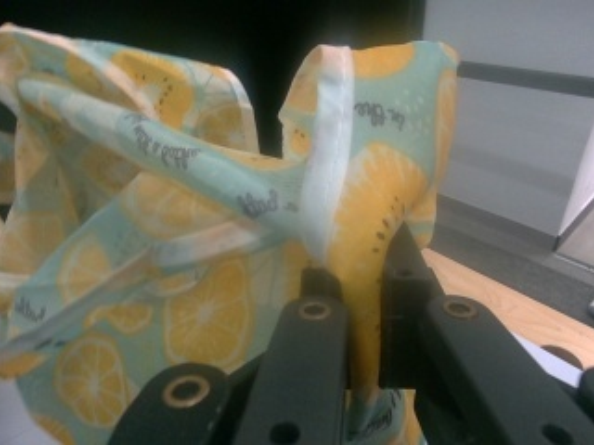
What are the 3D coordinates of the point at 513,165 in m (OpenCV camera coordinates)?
(0.898, -0.235, 1.609)

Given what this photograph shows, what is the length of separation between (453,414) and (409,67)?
0.267 ft

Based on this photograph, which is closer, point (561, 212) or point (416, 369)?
point (416, 369)

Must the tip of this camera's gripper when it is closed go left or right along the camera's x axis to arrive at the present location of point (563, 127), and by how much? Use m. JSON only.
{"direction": "right", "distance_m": 0.976}

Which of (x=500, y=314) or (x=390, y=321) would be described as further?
(x=500, y=314)

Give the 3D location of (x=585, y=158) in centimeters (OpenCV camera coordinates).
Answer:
(109.7, -24.4, 144.8)

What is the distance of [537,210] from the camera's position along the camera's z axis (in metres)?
1.604

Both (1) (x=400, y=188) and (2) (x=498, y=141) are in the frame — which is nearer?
(1) (x=400, y=188)

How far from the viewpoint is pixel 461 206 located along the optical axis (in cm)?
182.5

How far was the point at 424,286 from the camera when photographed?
0.246 feet

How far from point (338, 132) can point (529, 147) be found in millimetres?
1731

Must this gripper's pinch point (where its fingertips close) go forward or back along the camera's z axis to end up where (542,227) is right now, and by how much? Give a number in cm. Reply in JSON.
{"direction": "forward", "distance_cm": 150.1}

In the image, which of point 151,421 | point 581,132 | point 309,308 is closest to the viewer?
point 151,421

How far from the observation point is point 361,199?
0.089 meters

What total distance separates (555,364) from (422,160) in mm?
437

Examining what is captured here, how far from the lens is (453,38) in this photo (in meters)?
1.583

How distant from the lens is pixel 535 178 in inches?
61.70

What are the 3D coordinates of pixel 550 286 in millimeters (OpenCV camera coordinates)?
(944, 239, 1431)

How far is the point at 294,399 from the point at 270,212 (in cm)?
6.4

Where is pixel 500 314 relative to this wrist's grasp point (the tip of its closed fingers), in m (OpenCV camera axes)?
(0.246, 0.113, 0.392)

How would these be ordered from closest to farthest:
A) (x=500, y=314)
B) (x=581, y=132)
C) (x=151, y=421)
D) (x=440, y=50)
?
(x=151, y=421) → (x=440, y=50) → (x=500, y=314) → (x=581, y=132)

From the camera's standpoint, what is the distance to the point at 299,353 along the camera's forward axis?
0.060 meters

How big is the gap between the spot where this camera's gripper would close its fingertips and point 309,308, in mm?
42

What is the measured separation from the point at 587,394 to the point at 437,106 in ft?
0.247

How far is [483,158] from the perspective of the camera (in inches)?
66.20

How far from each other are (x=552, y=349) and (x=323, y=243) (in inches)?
18.95

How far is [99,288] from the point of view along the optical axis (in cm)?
16.6
